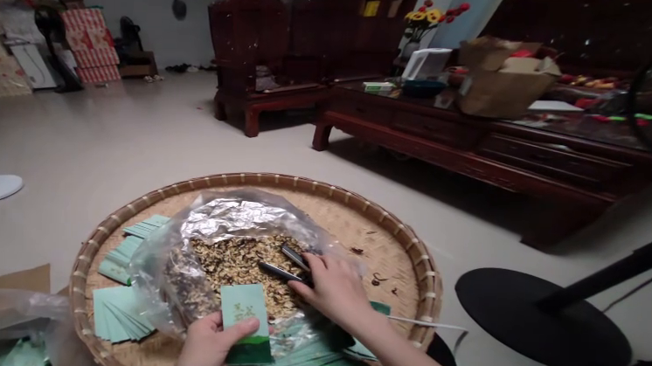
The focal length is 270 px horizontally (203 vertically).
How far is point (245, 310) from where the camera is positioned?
12.43 inches

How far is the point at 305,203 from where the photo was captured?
781mm

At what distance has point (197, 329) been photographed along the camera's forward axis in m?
0.28

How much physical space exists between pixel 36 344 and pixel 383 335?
2.352 feet

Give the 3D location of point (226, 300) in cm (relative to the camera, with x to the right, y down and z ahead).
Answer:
(-11.9, 19.7, 31.2)

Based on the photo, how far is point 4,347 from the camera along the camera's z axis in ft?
1.30

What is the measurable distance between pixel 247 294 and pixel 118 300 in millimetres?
302

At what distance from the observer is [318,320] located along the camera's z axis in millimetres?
409

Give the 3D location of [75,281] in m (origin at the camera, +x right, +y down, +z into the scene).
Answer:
(-0.435, 0.232, 0.355)

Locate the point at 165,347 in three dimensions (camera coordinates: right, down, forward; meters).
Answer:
(-0.246, 0.351, 0.356)

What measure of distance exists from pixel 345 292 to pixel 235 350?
0.557ft

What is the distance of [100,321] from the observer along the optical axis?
34.4 cm

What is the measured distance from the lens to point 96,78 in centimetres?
353.8

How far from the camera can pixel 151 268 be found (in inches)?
13.51

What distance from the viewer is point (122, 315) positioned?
0.37 metres
